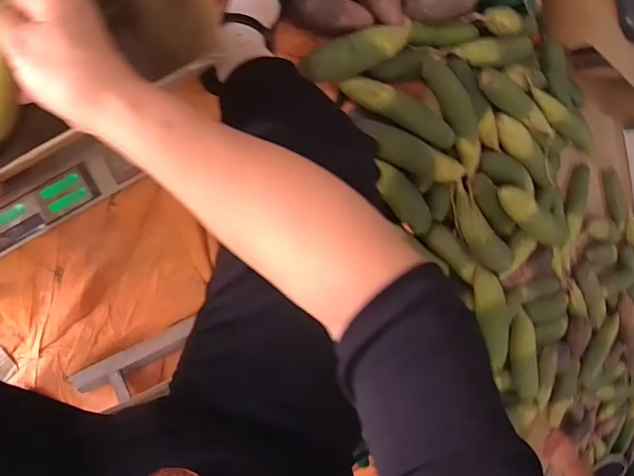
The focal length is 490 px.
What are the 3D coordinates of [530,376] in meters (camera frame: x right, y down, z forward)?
(0.482, 0.296, 0.964)

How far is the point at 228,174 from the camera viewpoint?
0.25 m

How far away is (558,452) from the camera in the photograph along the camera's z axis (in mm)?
1060

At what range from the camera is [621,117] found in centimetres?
119.4

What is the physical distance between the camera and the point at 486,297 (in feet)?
2.82

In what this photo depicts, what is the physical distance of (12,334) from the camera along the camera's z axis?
624 mm

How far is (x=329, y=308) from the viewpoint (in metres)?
0.27

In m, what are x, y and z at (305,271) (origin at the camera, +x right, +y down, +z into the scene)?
(-0.006, 0.018, 0.267)

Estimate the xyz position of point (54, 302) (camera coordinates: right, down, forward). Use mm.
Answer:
(-376, 101, 634)

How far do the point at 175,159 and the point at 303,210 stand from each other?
7.2 cm

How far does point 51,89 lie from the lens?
22.2 cm

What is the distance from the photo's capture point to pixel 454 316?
0.862ft

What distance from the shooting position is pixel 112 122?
0.764 feet
